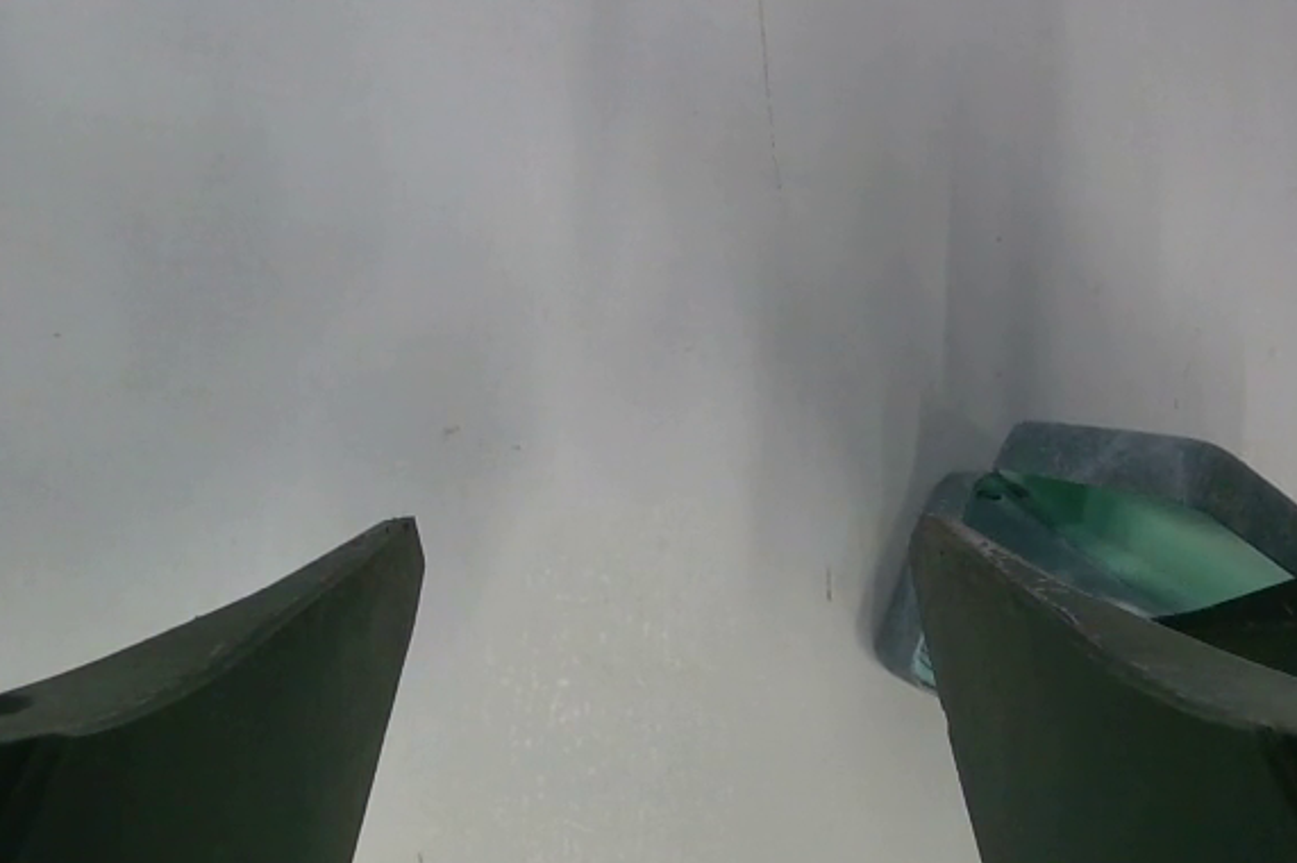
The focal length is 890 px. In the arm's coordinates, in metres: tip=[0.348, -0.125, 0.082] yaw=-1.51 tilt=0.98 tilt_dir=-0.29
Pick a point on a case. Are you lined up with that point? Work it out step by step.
Case: at (1143, 521)
Going straight down, the gripper lands at: (532, 491)
Offset right in the image ≈ 0.150 m
Offset up in the image ≈ -0.011 m
Image right, in the arm's axes = (cos(yaw), sin(yaw)) = (cos(-1.51), sin(-1.51)) = (0.061, -0.998)
Image up, in the arm's axes = (-sin(yaw), cos(yaw)) = (0.998, 0.061)
Move = offset right × image right + offset up × image up = 0.150 × (0.061, -0.998) + (-0.011) × (0.998, 0.061) = (-0.002, -0.150) m
Target = tip + move = (0.348, -0.125) + (-0.002, -0.150) = (0.346, -0.275) m
Length of the move = √((-0.002)² + (-0.150)²) = 0.150 m
Lined up (within 0.02 m)? 0.150 ≥ 0.02, so no
